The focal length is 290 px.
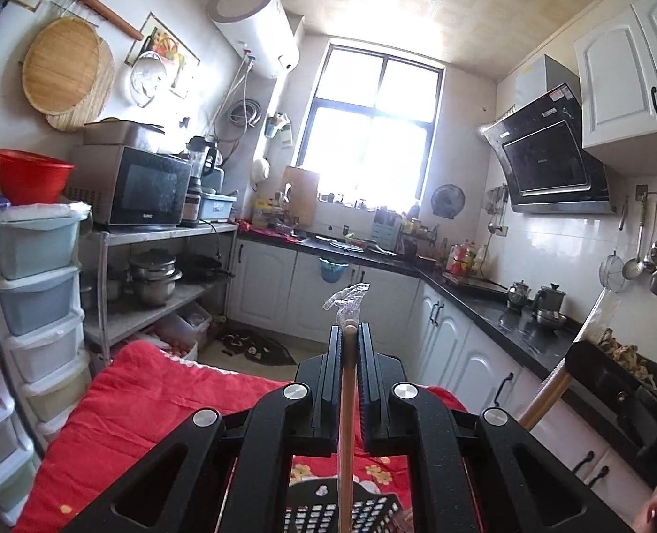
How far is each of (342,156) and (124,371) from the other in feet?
7.559

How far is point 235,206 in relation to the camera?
204.5 cm

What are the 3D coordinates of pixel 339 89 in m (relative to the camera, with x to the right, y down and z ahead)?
(0.081, -1.624, 2.305)

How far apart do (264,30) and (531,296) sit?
2.209m

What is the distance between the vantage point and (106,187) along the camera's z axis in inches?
27.43

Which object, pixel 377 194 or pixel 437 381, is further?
pixel 377 194

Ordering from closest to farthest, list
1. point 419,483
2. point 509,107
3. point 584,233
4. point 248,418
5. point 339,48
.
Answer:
point 419,483, point 248,418, point 584,233, point 509,107, point 339,48

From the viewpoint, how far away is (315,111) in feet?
7.667

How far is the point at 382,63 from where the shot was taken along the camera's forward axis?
88.45 inches

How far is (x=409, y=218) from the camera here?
2295mm

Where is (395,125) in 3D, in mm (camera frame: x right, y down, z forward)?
(584, -1258, 2310)

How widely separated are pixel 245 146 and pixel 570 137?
207.2 cm

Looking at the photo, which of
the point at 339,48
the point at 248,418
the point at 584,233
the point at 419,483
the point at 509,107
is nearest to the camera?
the point at 419,483

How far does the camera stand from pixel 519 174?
4.608ft

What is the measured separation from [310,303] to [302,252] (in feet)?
1.113

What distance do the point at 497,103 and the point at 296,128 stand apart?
1.911 meters

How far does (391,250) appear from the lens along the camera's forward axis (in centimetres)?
229.0

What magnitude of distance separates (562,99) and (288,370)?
2.026 m

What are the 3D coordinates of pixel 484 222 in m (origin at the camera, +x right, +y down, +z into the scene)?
(1.267, -0.361, 2.109)

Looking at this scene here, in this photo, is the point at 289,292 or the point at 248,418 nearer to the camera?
the point at 248,418

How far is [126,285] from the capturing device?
1.082 m

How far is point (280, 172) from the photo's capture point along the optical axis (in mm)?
2301
